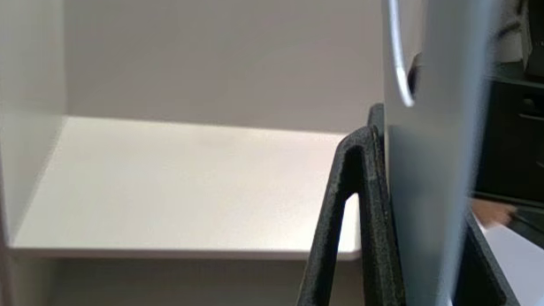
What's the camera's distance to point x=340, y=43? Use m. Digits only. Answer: 1.156
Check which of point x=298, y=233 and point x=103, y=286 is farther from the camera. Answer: point x=103, y=286
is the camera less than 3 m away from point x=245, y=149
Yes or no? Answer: Yes.
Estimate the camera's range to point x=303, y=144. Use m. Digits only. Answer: 1.219
